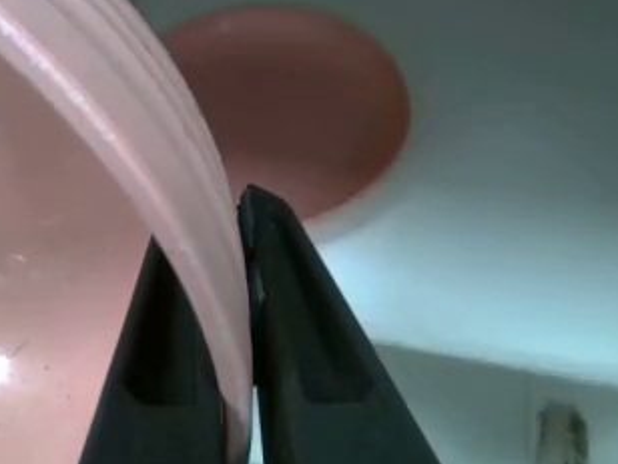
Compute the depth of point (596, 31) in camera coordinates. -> Point (596, 31) has a depth from the camera of 374 mm.
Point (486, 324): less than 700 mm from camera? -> Yes
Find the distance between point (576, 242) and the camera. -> From the viewpoint of this photo, point (576, 242) is 309 mm away.
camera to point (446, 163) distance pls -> The camera is separated from point (446, 163) by 331 mm.
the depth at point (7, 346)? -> Judging by eye, point (7, 346) is 145 mm from the camera.
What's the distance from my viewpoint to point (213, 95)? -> Point (213, 95) sits 352 mm from the camera.
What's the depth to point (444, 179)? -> The depth of point (444, 179) is 326 mm.
